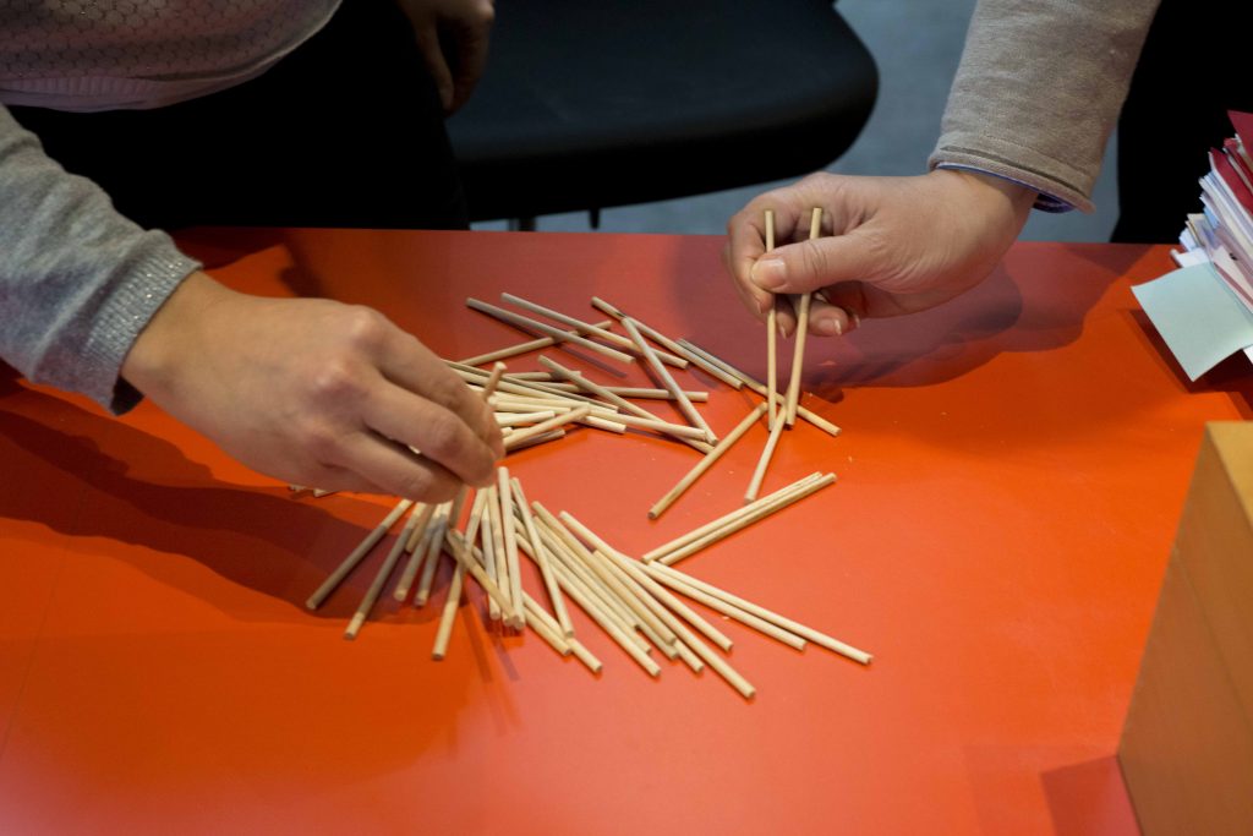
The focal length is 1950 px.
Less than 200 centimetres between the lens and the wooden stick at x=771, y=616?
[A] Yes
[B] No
[A] Yes
